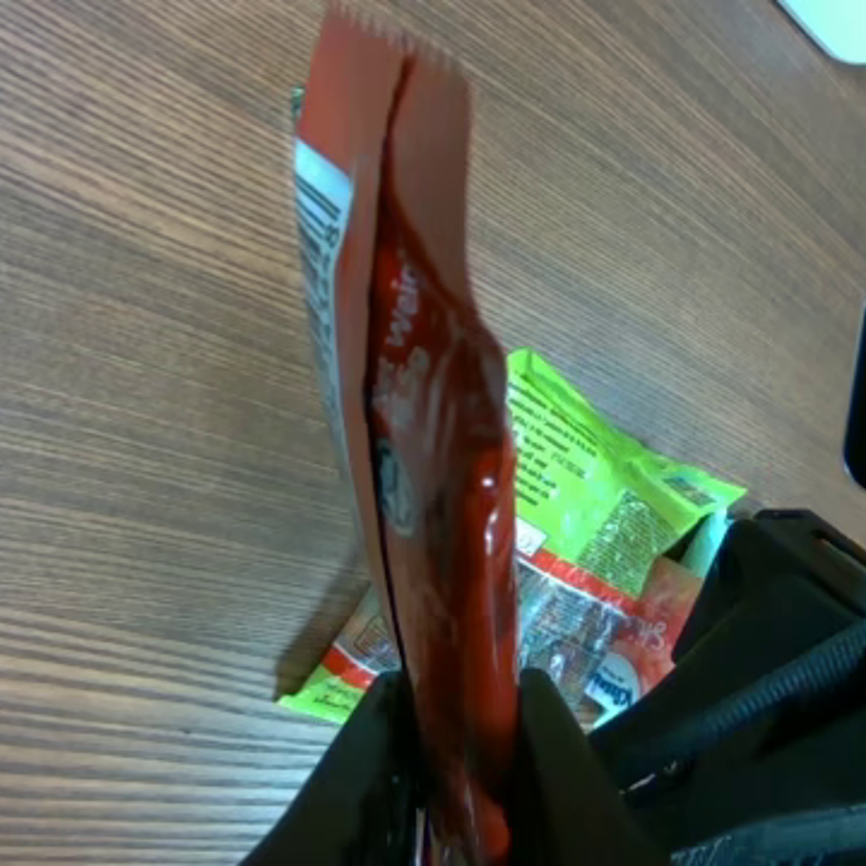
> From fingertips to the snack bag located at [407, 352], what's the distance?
Around 4.7cm.
